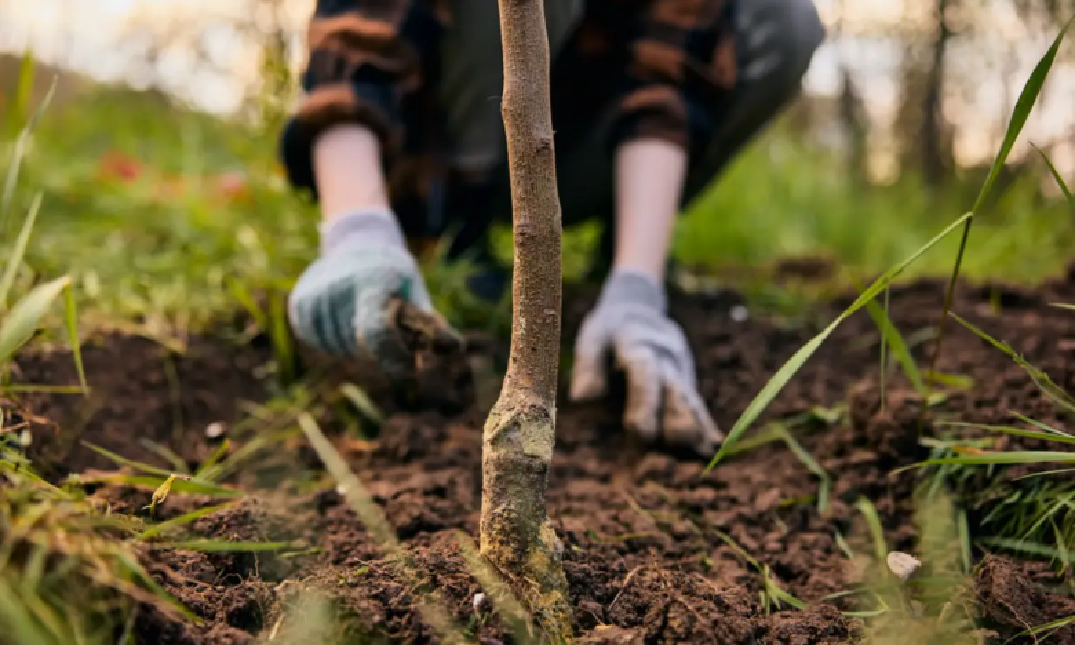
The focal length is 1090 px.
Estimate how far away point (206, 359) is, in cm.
102.7
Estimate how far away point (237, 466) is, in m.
0.892
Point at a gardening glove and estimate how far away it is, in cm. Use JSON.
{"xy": [644, 364], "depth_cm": 92.9}
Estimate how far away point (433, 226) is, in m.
1.234
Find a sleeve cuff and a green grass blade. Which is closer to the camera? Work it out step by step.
Sleeve cuff: at (335, 115), depth ≈ 98.6 cm
Green grass blade: at (995, 170), depth ≈ 67.2 cm
Depths: 67.2 < 98.6
Closer: green grass blade
